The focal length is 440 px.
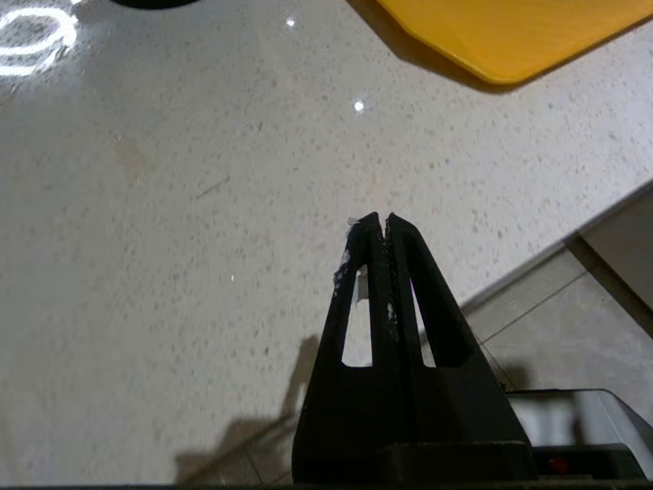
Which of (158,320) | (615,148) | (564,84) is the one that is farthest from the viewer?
(564,84)

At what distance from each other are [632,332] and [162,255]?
3.830ft

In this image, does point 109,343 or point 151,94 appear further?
point 151,94

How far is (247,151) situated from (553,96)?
222mm

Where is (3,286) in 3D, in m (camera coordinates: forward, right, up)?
(0.269, -0.195, -0.025)

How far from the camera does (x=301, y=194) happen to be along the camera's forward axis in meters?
0.287

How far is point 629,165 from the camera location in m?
0.285

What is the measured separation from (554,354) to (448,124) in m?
0.934

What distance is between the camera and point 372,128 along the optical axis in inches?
12.09

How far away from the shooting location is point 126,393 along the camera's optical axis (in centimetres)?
24.0

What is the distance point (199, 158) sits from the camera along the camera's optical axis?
0.303 metres

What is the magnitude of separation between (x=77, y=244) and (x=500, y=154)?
0.919ft

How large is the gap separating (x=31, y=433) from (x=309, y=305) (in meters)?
0.161

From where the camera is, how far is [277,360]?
24.4 centimetres

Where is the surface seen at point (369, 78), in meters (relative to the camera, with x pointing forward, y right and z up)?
(0.326, 0.031, 0.123)

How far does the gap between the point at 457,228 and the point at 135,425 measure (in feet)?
0.704

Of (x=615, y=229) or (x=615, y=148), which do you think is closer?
(x=615, y=148)

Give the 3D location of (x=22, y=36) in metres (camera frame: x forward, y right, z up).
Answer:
(0.361, -0.245, 0.168)

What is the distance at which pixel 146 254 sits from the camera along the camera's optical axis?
275 mm

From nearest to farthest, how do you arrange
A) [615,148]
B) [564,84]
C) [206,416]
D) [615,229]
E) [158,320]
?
[206,416], [158,320], [615,148], [564,84], [615,229]

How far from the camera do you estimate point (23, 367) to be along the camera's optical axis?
248mm

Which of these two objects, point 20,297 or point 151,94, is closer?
point 20,297

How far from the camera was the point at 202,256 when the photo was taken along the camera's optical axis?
273 millimetres
